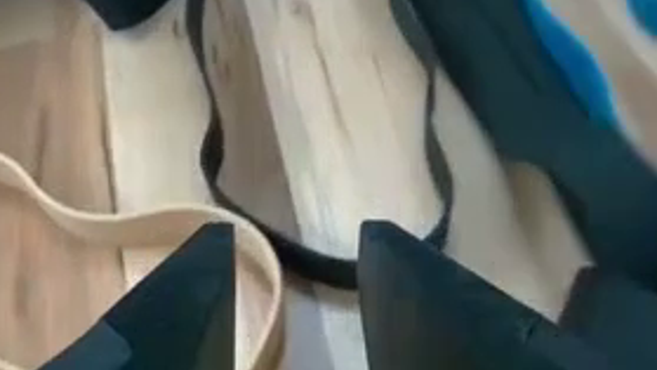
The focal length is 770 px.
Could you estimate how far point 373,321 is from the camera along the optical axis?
0.099 metres

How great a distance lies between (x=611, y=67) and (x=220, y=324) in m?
0.161

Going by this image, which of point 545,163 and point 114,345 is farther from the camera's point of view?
point 545,163

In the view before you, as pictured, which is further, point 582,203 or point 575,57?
point 575,57

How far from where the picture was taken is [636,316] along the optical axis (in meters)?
0.151

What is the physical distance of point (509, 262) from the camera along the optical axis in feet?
0.600

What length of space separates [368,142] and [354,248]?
3.0 centimetres

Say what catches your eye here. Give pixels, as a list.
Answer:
- black band [300,50]

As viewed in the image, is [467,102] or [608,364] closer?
[608,364]

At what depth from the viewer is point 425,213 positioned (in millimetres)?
189

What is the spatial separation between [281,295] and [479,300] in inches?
3.75

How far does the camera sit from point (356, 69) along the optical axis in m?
0.211

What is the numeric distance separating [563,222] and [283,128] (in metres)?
0.072

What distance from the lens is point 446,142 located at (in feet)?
0.651

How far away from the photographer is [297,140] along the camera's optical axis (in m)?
0.200

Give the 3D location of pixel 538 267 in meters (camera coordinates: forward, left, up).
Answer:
(0.182, -0.047, -0.018)

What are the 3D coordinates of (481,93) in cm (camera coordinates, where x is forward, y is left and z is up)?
(19.7, -3.8, 2.3)

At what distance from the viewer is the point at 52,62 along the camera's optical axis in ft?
0.701
